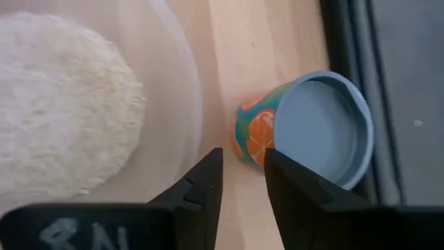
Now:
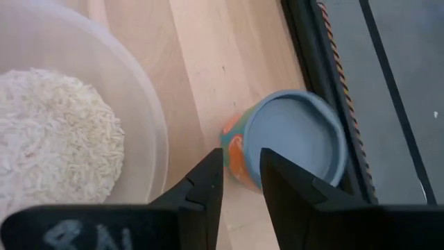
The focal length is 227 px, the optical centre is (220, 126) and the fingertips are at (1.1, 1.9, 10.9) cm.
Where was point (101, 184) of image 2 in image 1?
[116, 153]
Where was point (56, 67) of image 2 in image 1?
[73, 17]
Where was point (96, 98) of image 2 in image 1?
[117, 58]
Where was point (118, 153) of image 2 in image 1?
[137, 121]
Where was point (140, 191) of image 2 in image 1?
[161, 165]
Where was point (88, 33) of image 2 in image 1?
out of view
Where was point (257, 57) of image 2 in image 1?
[287, 37]
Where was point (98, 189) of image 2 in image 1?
[113, 159]
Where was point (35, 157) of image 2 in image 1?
[44, 115]
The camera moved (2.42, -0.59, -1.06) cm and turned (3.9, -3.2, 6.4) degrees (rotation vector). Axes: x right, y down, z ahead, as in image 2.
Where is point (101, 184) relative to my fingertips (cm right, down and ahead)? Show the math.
Match in image 1: (116, 153)
Lens distortion: small
Corrected for the turn = (116, 153) rotated by (-3.9, 3.2, -6.4) degrees = (134, 179)
Parallax in x = 134 - 101 = 33 px
Pixels from centre = 134 - 220 = -86 px
Depth = (focal length * move right - pixels from centre * move ahead) / parallax = (227 * 2.42 - (-86) * (-1.06)) / 33 = (549.34 - 91.16) / 33 = 458.18 / 33 = 13.9 cm
Right of the camera = (x - centre x) * depth / focal length = (101 - 220) * 13.9 / 227 = -7.3 cm
Down from the camera = (y - centre y) * depth / focal length = (184 - 126) * 13.9 / 227 = 3.6 cm
Offset = (right, down, depth) - fingertips = (-7.3, 3.6, 13.9) - (1.1, 1.9, 10.9) = (-8.4, 1.7, 3.0) cm
Is that point where the fingertips would close? no
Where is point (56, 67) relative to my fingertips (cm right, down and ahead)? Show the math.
Match in image 1: (73, 17)
Lens distortion: small
Corrected for the turn = (73, 17) rotated by (-3.9, 3.2, -6.4) degrees = (84, 54)
Parallax in x = 84 - 56 = 28 px
Pixels from centre = 84 - 220 = -136 px
Depth = (focal length * move right - pixels from centre * move ahead) / parallax = (227 * 2.42 - (-136) * (-1.06)) / 28 = (549.34 - 144.16) / 28 = 405.18 / 28 = 14.5 cm
Right of the camera ≈ -10.7 cm
Down from the camera ≈ -3.8 cm
Offset = (right, down, depth) - fingertips = (-10.7, -3.8, 14.5) - (1.1, 1.9, 10.9) = (-11.8, -5.7, 3.6) cm
Is that point where the fingertips would close? no
